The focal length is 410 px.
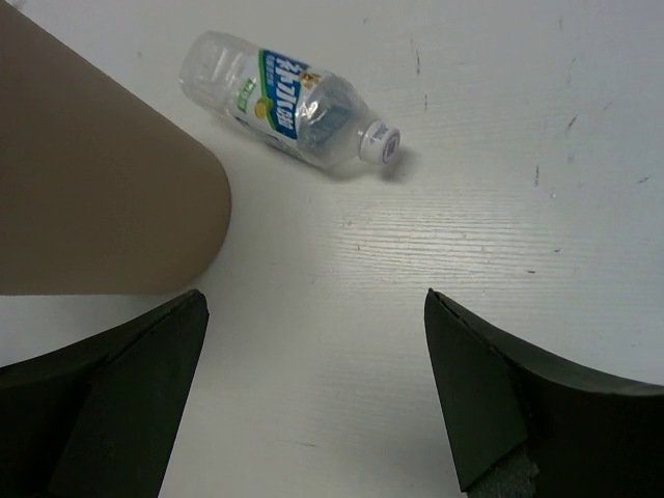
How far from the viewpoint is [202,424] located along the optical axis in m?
0.353

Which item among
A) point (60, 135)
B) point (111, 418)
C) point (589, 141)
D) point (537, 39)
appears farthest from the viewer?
point (537, 39)

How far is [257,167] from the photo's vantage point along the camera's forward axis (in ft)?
1.225

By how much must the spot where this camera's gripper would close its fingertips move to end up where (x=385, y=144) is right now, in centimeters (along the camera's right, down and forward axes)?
(4.4, -9.4, 13.7)

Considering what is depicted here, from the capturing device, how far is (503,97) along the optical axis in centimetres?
30.6

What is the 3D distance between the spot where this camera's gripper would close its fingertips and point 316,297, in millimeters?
185

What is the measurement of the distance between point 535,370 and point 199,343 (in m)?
0.107

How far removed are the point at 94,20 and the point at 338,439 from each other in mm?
548

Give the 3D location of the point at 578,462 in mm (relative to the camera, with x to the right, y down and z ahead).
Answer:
(37, 31, 60)

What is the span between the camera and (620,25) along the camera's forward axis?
0.285 m

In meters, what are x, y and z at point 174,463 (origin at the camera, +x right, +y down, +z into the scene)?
(-0.140, 0.184, 0.357)

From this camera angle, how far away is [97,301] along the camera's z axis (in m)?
0.417

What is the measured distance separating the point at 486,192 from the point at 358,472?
0.751 feet

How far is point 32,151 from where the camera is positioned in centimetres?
19.9

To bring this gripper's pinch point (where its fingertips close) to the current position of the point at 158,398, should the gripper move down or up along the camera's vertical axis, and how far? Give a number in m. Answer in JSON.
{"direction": "down", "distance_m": 0.022}

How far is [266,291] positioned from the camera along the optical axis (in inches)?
13.82

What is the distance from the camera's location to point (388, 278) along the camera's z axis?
12.41 inches

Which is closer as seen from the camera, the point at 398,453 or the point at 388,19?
the point at 398,453

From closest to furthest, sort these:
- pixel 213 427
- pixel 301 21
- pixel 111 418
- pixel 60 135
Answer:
pixel 111 418 → pixel 60 135 → pixel 213 427 → pixel 301 21

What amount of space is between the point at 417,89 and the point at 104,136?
0.234 m

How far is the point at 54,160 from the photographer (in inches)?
8.28

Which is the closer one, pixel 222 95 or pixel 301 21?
pixel 222 95

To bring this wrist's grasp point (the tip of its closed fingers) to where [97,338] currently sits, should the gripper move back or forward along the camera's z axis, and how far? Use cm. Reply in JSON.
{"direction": "back", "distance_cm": 5.5}

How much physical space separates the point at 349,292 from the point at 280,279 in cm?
6.2

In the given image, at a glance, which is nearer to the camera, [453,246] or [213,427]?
[453,246]

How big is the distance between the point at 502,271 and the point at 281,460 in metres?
0.225

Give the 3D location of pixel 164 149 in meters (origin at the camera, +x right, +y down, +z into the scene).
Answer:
(-0.122, -0.077, 0.295)
